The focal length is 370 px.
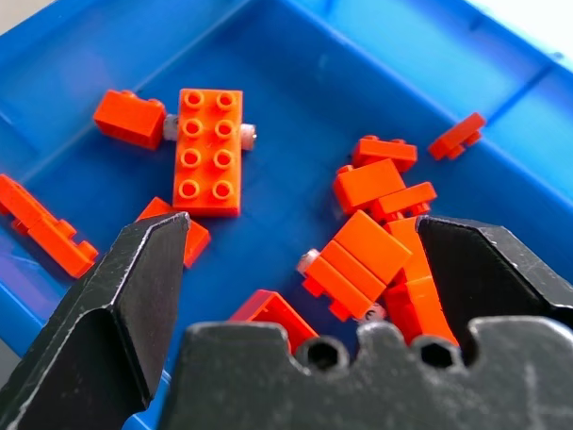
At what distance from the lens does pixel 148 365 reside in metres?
0.07

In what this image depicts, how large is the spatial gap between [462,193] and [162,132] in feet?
0.49

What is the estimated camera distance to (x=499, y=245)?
71mm

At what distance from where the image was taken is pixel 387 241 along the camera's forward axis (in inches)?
5.80

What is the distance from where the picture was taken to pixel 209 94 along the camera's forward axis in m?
0.17

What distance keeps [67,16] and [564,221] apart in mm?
245

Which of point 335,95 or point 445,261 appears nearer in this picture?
point 445,261

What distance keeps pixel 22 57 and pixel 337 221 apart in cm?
14.8

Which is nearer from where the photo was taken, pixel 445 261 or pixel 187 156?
pixel 445 261

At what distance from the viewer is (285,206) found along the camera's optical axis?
0.17 metres

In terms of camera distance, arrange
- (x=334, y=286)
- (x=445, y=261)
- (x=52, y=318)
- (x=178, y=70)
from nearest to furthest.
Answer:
1. (x=52, y=318)
2. (x=445, y=261)
3. (x=334, y=286)
4. (x=178, y=70)

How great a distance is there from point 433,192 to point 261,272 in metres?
0.09

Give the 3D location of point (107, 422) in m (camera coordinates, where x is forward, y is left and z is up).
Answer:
(0.061, 0.030, -0.035)

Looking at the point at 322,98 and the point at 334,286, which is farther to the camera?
the point at 322,98

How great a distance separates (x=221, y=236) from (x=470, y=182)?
0.13 metres

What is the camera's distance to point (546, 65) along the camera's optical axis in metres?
0.18

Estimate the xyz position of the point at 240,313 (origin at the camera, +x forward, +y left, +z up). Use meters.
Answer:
(0.146, 0.018, -0.039)

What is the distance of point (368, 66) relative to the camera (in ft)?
0.66

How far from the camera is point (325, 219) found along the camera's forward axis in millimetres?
173

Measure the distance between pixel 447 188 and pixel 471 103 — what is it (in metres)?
0.05

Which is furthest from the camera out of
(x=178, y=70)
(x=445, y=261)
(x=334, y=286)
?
(x=178, y=70)

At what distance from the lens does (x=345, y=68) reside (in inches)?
7.92

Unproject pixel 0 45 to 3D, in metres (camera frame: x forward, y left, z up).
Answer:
(0.133, 0.105, 0.062)
